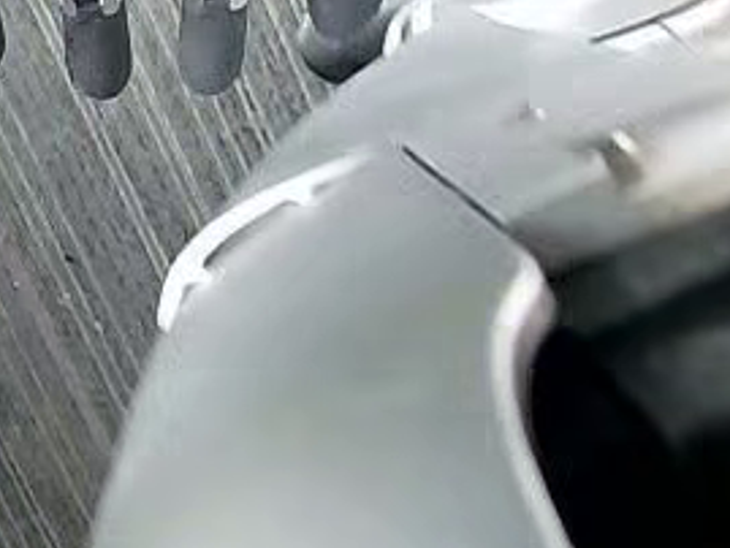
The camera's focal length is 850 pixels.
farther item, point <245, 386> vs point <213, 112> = Point <213, 112>.
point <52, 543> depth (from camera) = 72.2 centimetres.
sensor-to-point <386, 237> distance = 12.2 centimetres.
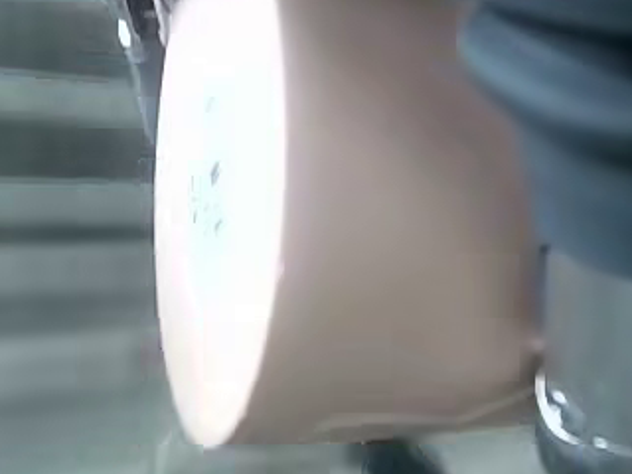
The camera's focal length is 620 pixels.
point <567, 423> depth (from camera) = 7.8 centimetres.
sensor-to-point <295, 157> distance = 6.7 centimetres.
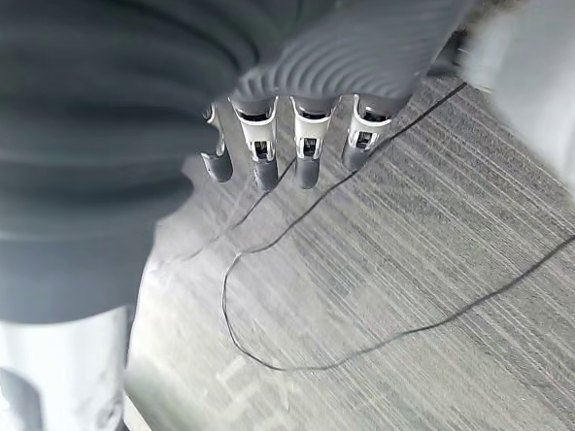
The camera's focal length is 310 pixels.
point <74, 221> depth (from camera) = 5.5 centimetres.
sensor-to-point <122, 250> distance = 6.5 centimetres.
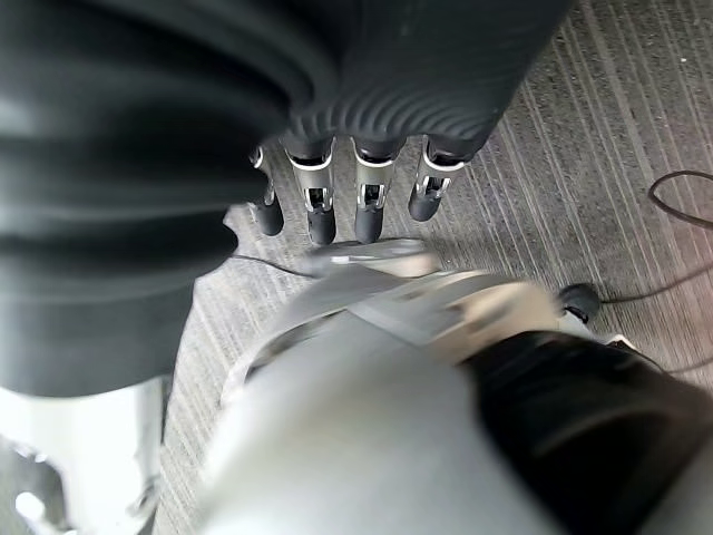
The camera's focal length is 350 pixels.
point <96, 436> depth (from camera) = 6.9 centimetres.
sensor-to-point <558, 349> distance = 12.7 centimetres.
